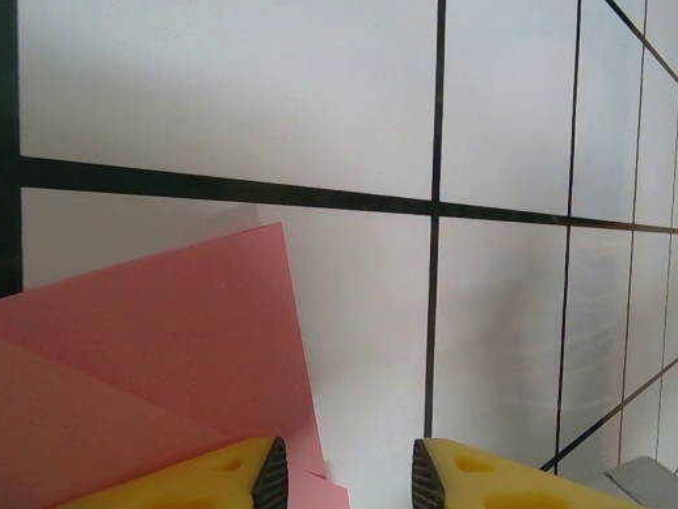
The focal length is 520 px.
Looking at this photo, what's the depth of the layered paper at pixel x=122, y=374 in millimetres? 77 mm
How do the spot at x=122, y=325 and the spot at x=367, y=459 compare, which is closer to the camera? The spot at x=122, y=325
Which of these two is further from the camera: the spot at x=367, y=302, the spot at x=63, y=356? The spot at x=367, y=302
Estimate the distance from the camera to the spot at x=409, y=445. In millimetres, please. 135 mm
Of the spot at x=386, y=411 and the spot at x=266, y=108, which one is farther from the camera? The spot at x=386, y=411
Give me the direct distance from the spot at x=367, y=302 to the layered paper at pixel x=122, y=374. In millimetres, please. 59 mm
what is distance between the spot at x=386, y=411 and the spot at x=367, y=459
In millimetres, please. 12 mm
